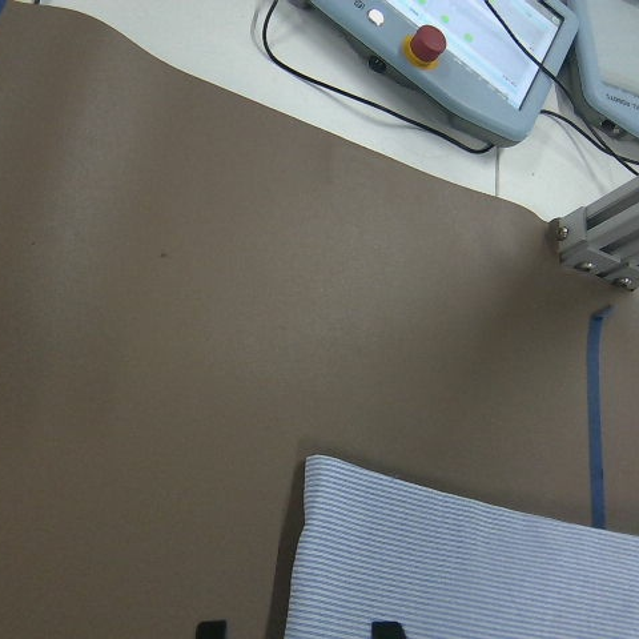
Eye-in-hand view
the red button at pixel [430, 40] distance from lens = 52 centimeters
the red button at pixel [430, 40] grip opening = 3 centimeters
